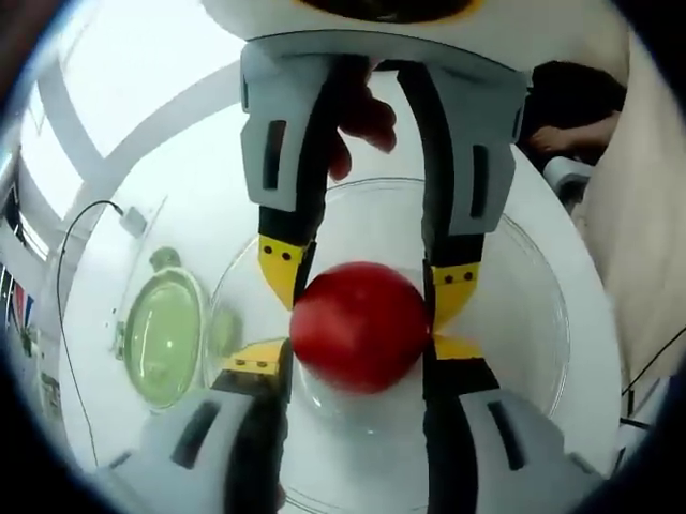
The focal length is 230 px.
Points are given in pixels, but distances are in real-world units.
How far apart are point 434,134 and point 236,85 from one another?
1222mm

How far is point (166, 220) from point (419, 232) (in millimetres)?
355

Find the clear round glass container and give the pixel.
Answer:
[526,321]

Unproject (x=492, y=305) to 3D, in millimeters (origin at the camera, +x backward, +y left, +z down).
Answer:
(-132, -100, 43)

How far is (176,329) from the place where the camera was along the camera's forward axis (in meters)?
0.160

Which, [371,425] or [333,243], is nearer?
[371,425]

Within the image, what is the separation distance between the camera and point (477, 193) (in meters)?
0.075

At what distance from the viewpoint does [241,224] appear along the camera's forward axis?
0.220 metres

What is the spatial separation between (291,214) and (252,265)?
0.118m

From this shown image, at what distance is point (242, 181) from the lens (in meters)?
0.268

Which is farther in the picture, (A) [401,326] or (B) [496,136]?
(A) [401,326]

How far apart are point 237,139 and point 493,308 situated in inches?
18.23

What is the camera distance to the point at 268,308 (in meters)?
0.162

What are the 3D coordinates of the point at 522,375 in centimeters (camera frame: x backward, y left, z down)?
(-9.9, -11.5, 8.8)

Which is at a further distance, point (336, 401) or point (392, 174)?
point (392, 174)

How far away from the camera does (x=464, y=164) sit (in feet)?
0.226

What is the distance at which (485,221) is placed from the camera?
0.262 ft

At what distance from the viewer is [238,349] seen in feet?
0.477
